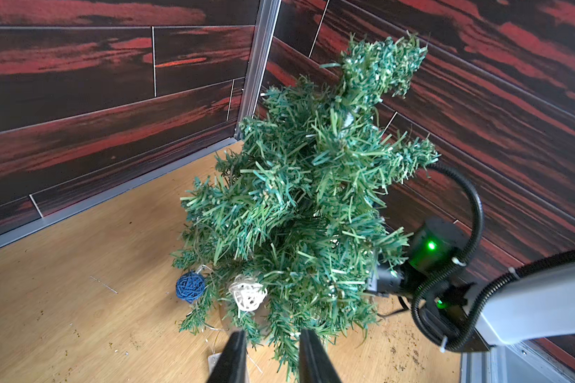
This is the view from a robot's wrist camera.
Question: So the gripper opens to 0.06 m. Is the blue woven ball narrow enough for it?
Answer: yes

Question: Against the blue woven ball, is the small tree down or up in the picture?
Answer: up

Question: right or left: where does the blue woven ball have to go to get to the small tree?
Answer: right

